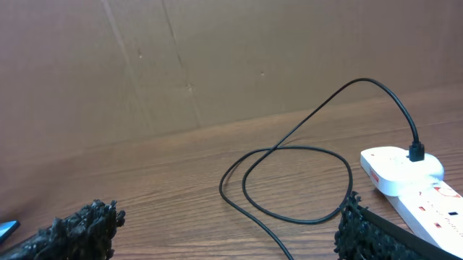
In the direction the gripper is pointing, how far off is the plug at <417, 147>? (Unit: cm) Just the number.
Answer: 16.5
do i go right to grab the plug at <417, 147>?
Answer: Yes
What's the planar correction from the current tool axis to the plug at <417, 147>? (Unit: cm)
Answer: right 21.5, down 6.0
